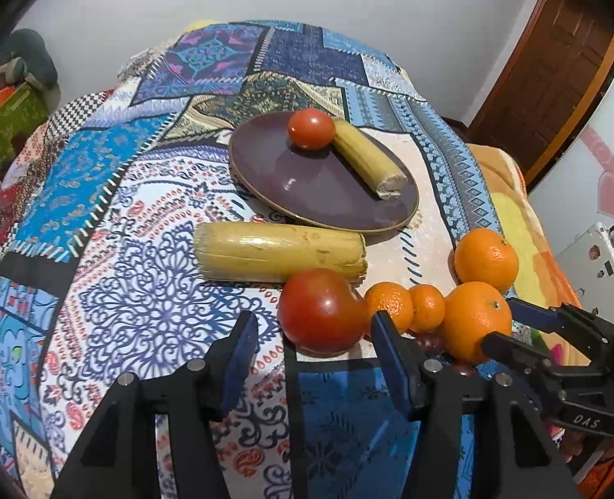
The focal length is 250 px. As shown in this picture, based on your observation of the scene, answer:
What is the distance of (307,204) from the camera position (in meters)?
0.204

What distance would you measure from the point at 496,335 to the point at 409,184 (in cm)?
18.1

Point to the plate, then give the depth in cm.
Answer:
[315,188], 22.4 cm

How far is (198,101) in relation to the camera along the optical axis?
29.7 cm

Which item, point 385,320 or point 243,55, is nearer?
point 385,320

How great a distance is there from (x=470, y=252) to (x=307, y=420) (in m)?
0.183

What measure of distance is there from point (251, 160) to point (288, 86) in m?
0.196

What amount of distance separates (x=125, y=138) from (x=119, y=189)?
0.429 feet

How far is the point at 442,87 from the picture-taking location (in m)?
1.462

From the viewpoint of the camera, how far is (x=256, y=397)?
0.113m

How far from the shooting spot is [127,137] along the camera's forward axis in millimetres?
250

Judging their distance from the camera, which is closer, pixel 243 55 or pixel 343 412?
pixel 343 412

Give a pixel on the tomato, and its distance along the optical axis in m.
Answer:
[321, 311], 0.120 m

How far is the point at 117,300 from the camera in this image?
0.423ft

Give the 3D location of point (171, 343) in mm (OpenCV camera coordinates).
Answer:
(-78, 53, 124)

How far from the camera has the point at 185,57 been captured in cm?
33.2

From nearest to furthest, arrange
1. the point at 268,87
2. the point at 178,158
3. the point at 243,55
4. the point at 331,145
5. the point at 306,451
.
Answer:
the point at 306,451 < the point at 178,158 < the point at 331,145 < the point at 268,87 < the point at 243,55

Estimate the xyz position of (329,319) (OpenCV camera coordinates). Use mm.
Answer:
(11, 34, 119)

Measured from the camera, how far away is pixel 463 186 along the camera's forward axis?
266 millimetres
